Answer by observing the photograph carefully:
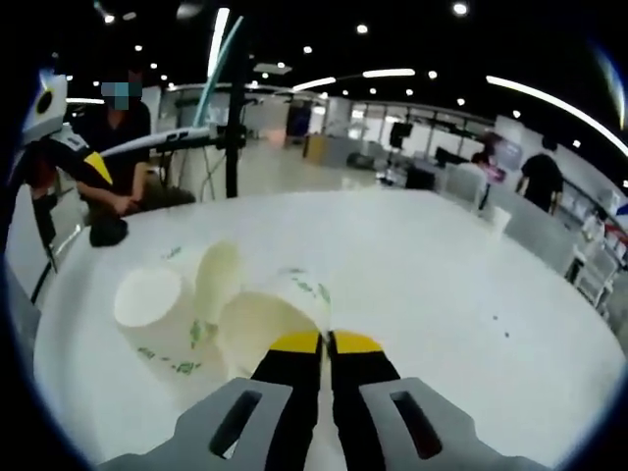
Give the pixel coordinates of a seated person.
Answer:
[113, 166]

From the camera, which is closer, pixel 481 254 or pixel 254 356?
pixel 254 356

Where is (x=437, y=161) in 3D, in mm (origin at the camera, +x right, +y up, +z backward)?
(2756, 1882, -4235)

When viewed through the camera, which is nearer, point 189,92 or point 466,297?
point 466,297

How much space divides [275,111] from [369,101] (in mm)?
2811

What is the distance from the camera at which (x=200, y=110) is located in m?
0.276

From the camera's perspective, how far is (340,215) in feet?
1.418

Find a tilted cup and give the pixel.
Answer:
(260, 329)

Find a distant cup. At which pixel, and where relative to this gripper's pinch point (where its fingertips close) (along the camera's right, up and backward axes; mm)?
(500, 222), offset (581, 112, -376)

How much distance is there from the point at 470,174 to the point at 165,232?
87.67 inches

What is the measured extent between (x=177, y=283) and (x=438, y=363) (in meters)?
0.232

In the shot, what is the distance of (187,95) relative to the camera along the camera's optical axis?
165.08 inches

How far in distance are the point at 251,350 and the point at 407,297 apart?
19.9 cm

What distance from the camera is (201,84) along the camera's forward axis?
416.8 centimetres

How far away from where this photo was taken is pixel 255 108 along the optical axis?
5.200 metres

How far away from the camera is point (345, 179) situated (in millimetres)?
4395

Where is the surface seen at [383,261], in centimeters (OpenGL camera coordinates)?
(9.1, -3.3, -30.5)

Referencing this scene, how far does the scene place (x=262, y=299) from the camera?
11.5cm

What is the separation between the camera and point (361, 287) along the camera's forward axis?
0.246 metres

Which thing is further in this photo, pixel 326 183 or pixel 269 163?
pixel 269 163
